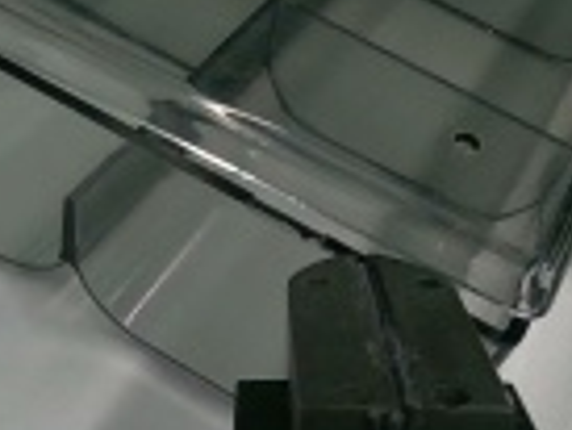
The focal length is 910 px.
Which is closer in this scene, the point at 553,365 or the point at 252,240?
the point at 252,240

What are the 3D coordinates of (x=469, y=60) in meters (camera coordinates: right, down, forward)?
(0.042, -0.035, 0.209)

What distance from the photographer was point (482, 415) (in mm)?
74

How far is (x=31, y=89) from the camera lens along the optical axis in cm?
11.5

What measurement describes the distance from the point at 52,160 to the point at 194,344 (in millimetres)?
36

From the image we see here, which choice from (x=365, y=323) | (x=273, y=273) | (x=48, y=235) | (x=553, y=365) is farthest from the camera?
(x=553, y=365)

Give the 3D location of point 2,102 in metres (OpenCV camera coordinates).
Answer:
(-0.037, -0.015, 0.120)

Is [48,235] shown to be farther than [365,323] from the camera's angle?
Yes

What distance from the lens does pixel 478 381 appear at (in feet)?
0.26

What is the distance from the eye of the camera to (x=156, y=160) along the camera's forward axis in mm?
112

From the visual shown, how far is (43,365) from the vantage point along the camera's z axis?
14.2 centimetres

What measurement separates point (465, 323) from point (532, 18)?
0.495 ft

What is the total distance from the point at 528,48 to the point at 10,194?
5.15 inches

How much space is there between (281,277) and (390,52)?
0.347ft

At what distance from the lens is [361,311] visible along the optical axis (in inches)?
3.58

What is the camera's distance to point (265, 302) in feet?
0.40

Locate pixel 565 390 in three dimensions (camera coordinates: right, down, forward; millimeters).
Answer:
(49, 31, 158)

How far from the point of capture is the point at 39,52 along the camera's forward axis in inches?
4.51

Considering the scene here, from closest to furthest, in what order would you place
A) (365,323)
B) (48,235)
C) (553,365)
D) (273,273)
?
(365,323), (273,273), (48,235), (553,365)

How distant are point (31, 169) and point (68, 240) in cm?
1.2

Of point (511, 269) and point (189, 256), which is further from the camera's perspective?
point (189, 256)

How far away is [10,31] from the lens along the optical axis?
11.5 centimetres

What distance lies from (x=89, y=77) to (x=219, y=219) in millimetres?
24
